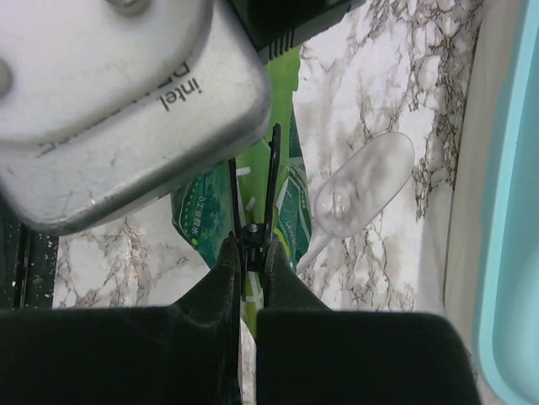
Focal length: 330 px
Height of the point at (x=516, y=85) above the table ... 97 mm
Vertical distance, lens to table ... 350 mm
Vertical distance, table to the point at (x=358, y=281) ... 0 mm
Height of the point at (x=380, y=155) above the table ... 0 mm
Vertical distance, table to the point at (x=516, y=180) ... 101 mm
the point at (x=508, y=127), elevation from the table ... 96 mm
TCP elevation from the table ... 202 mm
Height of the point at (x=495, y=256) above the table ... 95 mm
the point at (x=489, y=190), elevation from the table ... 88 mm
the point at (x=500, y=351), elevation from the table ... 99 mm
